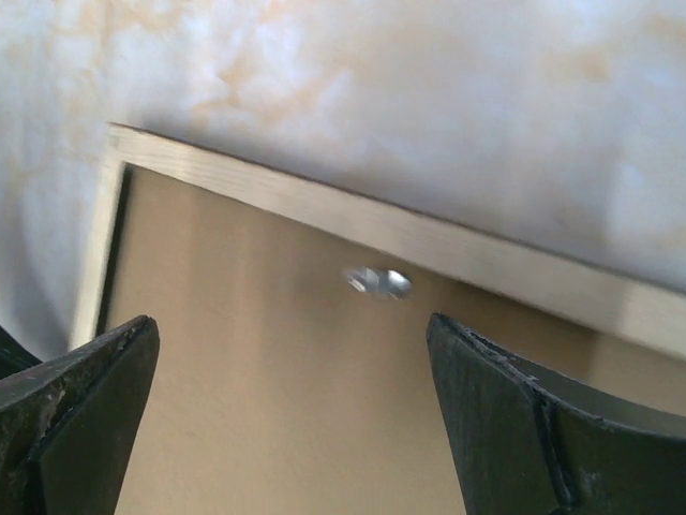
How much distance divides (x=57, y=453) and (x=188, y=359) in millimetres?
130

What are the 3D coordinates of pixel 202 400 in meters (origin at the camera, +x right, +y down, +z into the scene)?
(-0.065, 0.066, 0.208)

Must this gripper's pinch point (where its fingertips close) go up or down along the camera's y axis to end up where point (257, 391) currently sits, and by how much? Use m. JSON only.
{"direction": "down", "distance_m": 0.036}

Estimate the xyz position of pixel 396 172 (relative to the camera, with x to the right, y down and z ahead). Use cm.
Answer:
(1.8, -3.0, 16.7)

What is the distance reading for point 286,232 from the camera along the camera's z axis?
0.186 m

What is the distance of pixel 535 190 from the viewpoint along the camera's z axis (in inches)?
5.90

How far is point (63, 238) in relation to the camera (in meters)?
0.246

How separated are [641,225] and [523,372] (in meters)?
0.070

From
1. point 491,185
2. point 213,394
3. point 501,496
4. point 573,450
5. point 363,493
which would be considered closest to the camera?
point 573,450

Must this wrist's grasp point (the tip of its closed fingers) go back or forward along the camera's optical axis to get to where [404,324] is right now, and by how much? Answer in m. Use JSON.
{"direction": "forward", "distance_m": 0.021}

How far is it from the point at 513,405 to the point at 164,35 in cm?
20.8

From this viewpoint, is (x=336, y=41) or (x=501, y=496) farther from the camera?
(x=336, y=41)

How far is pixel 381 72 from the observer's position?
167 mm

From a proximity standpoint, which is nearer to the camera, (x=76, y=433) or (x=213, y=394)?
(x=76, y=433)

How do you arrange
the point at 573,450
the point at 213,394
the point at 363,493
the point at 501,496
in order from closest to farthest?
the point at 573,450
the point at 501,496
the point at 363,493
the point at 213,394

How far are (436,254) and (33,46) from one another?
250 millimetres

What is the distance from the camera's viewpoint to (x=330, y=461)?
186 mm

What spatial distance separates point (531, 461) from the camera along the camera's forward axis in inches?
3.42

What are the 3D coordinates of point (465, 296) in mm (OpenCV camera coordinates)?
(41, 13, 160)

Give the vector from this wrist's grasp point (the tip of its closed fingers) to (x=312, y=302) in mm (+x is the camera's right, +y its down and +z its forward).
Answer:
(4, -4, 36)

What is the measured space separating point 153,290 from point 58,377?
5.32 inches

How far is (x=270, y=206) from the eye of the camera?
0.615 feet

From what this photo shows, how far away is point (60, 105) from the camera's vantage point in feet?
0.783

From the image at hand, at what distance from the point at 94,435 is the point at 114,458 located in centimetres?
1.4

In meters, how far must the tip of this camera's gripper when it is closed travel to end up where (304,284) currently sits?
0.038

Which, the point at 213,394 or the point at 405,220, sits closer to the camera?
the point at 405,220

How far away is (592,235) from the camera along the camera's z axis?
145 millimetres
